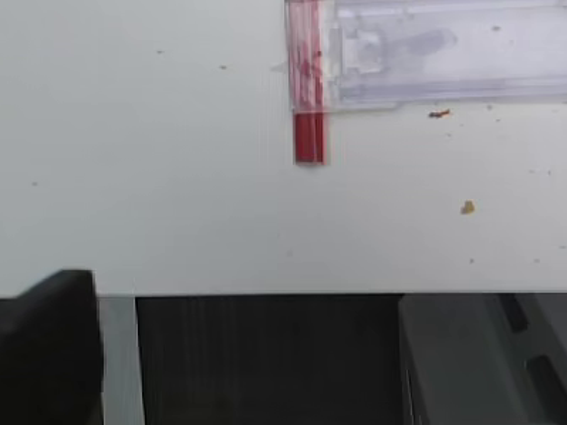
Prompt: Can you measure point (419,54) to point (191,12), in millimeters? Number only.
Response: 78

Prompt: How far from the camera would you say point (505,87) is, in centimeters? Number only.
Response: 22.5

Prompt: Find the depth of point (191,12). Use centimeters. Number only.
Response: 23.5

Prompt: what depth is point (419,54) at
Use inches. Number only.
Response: 8.9

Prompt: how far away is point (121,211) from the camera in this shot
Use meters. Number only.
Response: 0.256

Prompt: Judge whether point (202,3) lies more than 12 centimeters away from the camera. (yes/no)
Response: yes

